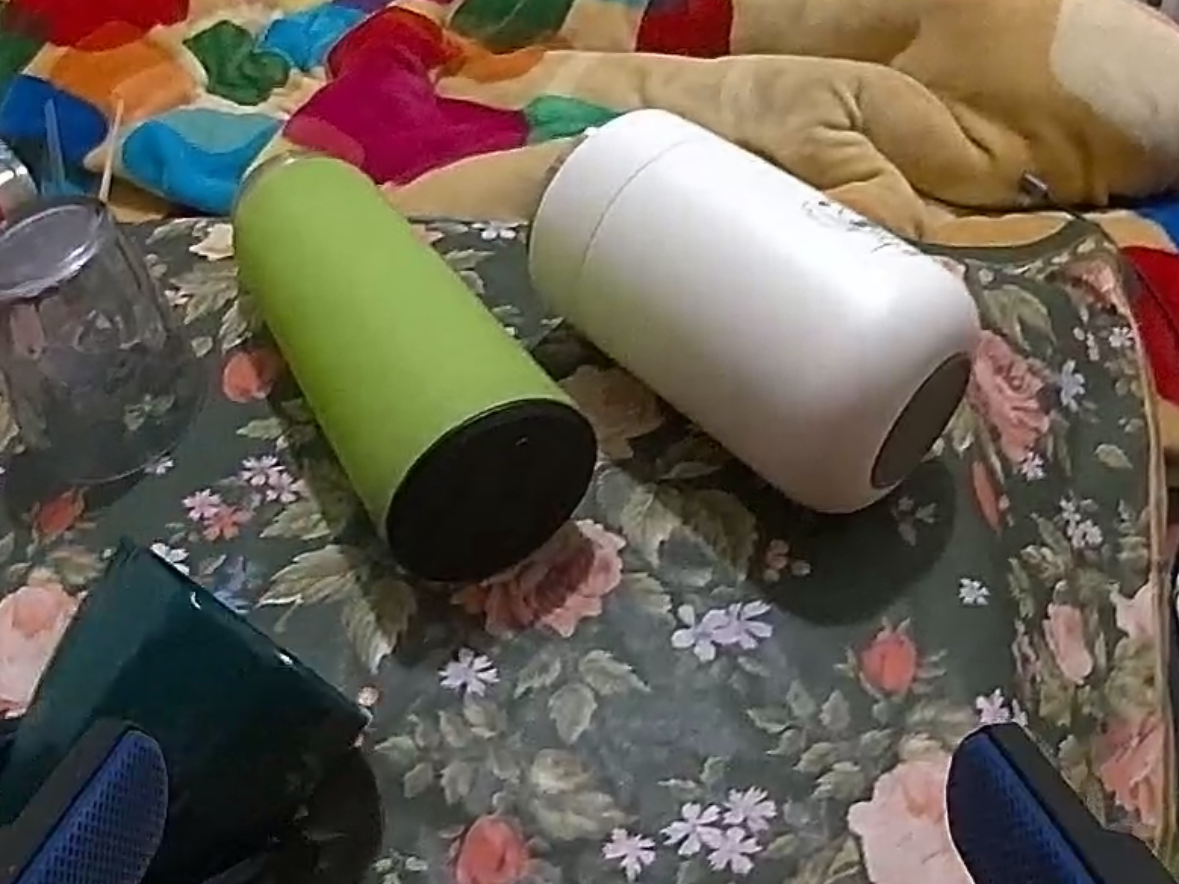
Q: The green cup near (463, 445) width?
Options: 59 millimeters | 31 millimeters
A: 59 millimeters
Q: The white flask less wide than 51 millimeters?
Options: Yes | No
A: No
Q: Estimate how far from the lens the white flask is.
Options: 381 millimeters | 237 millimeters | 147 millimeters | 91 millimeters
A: 237 millimeters
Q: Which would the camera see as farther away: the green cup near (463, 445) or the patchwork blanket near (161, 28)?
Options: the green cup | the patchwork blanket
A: the patchwork blanket
